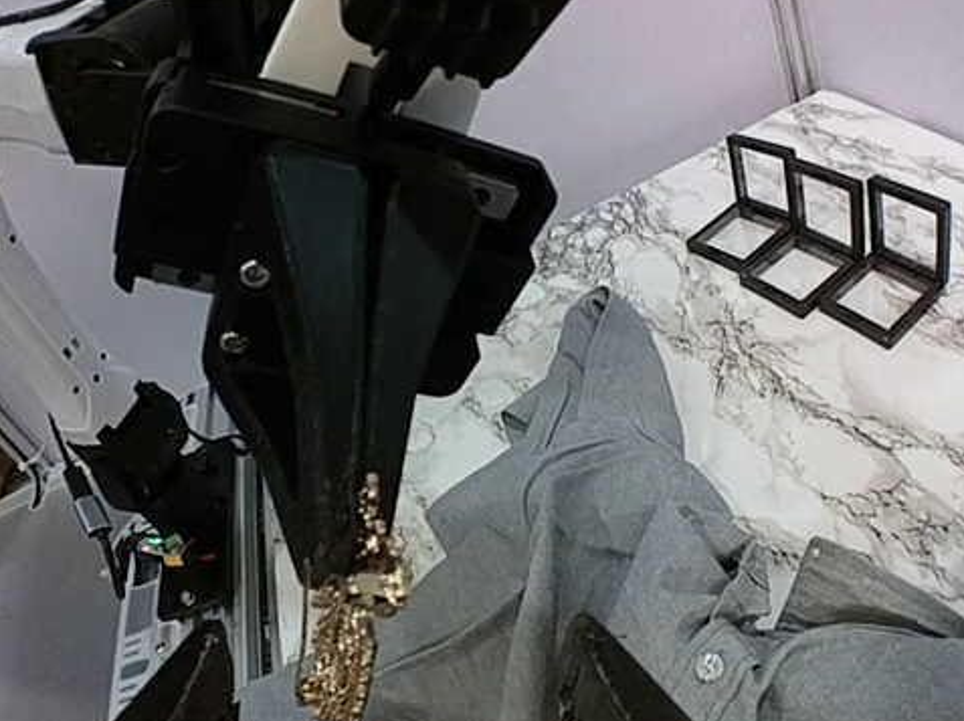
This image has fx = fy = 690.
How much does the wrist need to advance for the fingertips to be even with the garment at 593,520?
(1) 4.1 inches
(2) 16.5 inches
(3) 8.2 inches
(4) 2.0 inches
3
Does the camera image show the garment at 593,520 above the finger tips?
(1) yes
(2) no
1
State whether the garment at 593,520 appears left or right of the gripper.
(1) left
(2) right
2
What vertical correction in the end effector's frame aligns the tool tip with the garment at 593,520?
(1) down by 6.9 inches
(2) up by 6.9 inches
1
